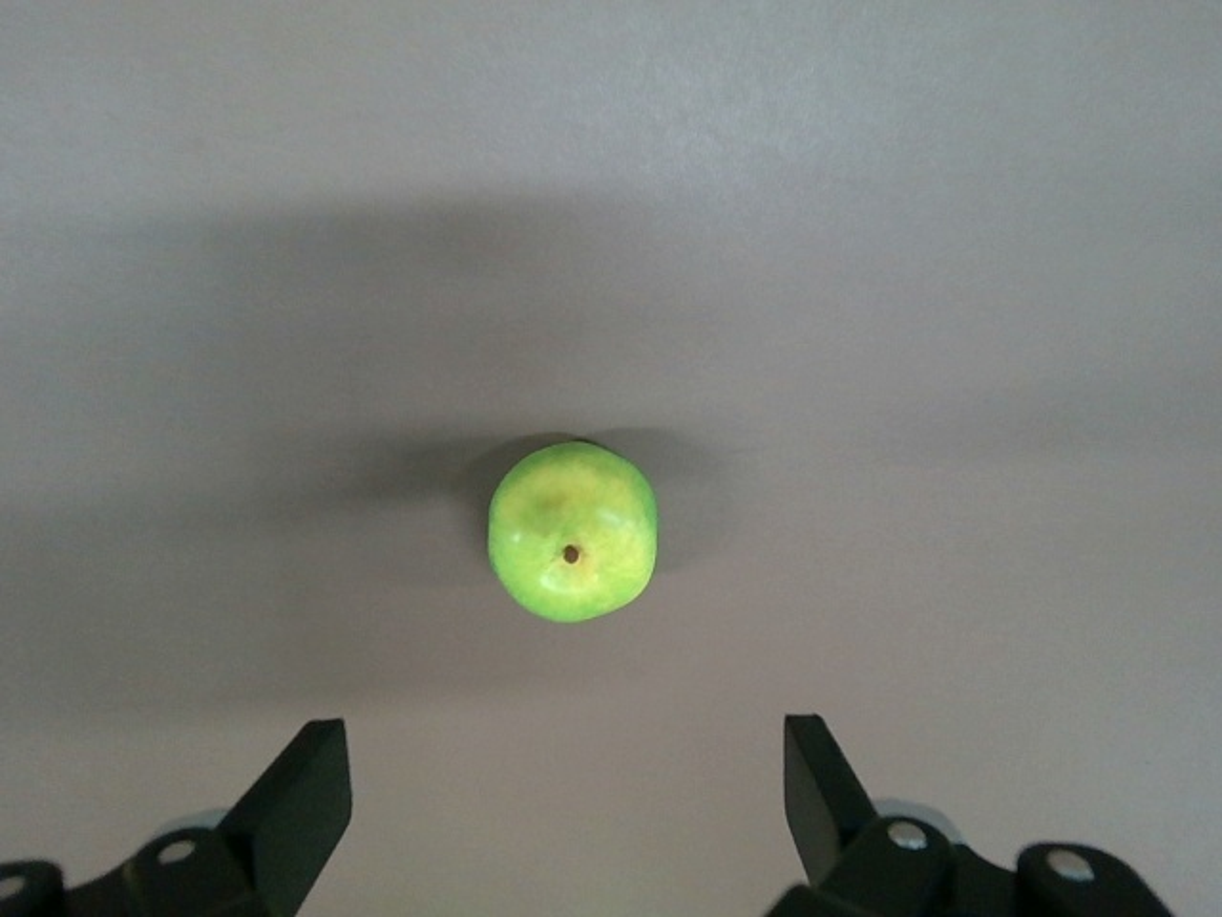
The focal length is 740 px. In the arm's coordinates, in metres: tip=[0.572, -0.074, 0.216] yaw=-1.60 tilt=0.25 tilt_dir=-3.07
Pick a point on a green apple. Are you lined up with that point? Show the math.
Green apple: at (575, 507)
Where the gripper would land: (576, 447)
Offset right in the image ≈ -0.001 m
Offset up in the image ≈ -0.018 m
Image right, in the arm's axes = (cos(yaw), sin(yaw)) = (cos(-1.60), sin(-1.60)) = (-0.029, -1.000)
Image up, in the arm's axes = (-sin(yaw), cos(yaw)) = (1.000, -0.029)
Move = offset right × image right + offset up × image up = -0.001 × (-0.029, -1.000) + (-0.018) × (1.000, -0.029) = (-0.018, 0.002) m
Target = tip + move = (0.572, -0.074) + (-0.018, 0.002) = (0.554, -0.072) m
Length of the move = √((-0.018)² + 0.002²) = 0.018 m
Lined up (within 0.02 m)? 0.018 < 0.02, so yes
